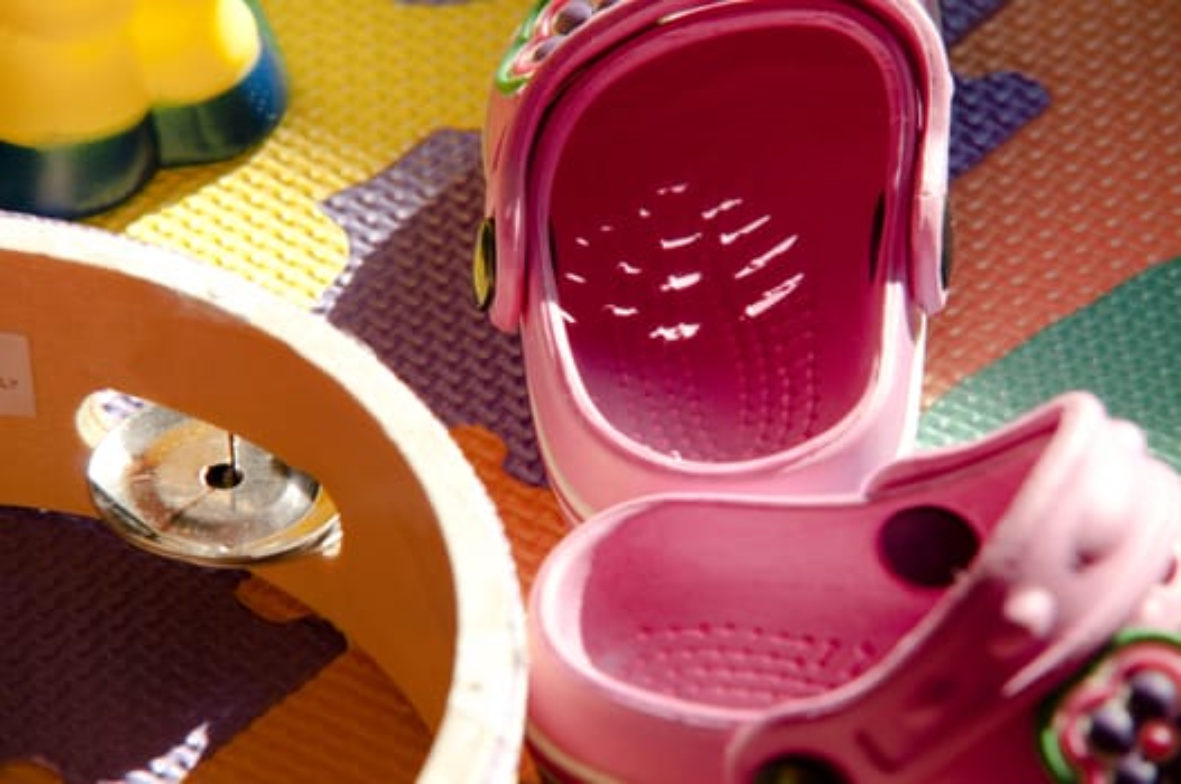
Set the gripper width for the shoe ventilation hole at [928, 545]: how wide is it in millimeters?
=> 15 mm
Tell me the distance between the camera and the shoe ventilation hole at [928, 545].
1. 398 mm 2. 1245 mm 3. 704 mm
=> 1. 398 mm
